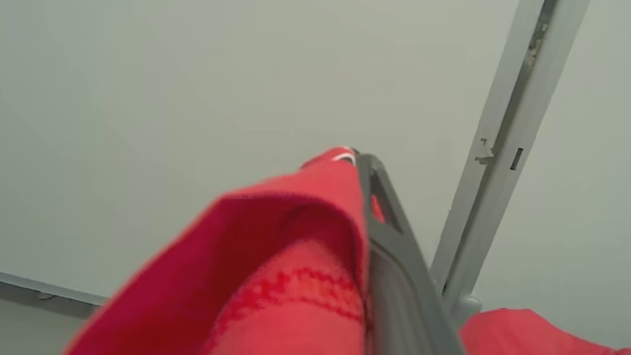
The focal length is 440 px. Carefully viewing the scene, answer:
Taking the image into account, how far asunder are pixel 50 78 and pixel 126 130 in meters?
0.139

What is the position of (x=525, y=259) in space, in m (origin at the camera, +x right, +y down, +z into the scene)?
(0.353, 0.138, 0.706)

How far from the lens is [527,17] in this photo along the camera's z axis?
1.885 feet

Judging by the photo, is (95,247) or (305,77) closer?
(305,77)

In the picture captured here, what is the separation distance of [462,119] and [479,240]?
0.693 ft

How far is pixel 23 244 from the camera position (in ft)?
2.601

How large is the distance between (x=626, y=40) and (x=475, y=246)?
0.378 meters

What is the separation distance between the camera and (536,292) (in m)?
0.725

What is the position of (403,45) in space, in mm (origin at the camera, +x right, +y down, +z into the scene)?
(127, -190, 606)

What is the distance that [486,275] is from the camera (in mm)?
726

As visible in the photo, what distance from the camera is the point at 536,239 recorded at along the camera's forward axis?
0.691m

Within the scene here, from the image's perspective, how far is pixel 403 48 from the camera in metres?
0.607

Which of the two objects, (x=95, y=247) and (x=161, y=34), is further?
(x=95, y=247)

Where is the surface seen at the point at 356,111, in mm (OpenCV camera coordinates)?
(62, -101, 647)

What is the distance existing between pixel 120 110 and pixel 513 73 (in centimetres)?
59.9

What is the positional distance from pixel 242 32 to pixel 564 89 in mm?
475

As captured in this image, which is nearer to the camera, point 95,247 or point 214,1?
point 214,1

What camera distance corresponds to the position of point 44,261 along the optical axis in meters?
0.801

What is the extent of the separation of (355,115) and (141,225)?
412mm

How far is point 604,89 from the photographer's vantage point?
59.5 cm

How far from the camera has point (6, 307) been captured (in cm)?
86.3
